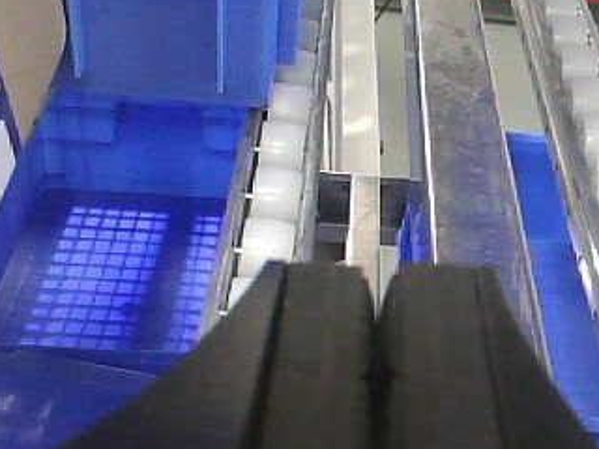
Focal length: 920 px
**Question:** what is distance of point (371, 438) to the camera
A) 90 millimetres
B) 135 millimetres
**Answer:** A) 90 millimetres

**Question:** what is distance of point (248, 148) to the camera
A) 451 millimetres
B) 233 millimetres
C) 872 millimetres
**Answer:** A) 451 millimetres

**Question:** what is distance of point (467, 330) to the camera
A) 61 millimetres
B) 102 millimetres
C) 36 millimetres
**Answer:** B) 102 millimetres

**Question:** what is distance of point (551, 414) to the camera
A) 52 millimetres
B) 88 millimetres
**Answer:** B) 88 millimetres

**Question:** what is distance of point (532, 0) to the camera
A) 613 millimetres
B) 1028 millimetres
**Answer:** A) 613 millimetres

**Question:** what is distance of point (43, 10) to the camera
A) 389 millimetres
B) 104 millimetres
C) 202 millimetres
**Answer:** A) 389 millimetres

**Question:** Find the depth of point (472, 257).
A) 235 millimetres
B) 357 millimetres
**Answer:** B) 357 millimetres

**Question:** If you stretched a string from point (532, 0) straight to point (467, 330), how long would it be?
A) 554 millimetres
B) 1652 millimetres
C) 957 millimetres
D) 321 millimetres
**Answer:** A) 554 millimetres

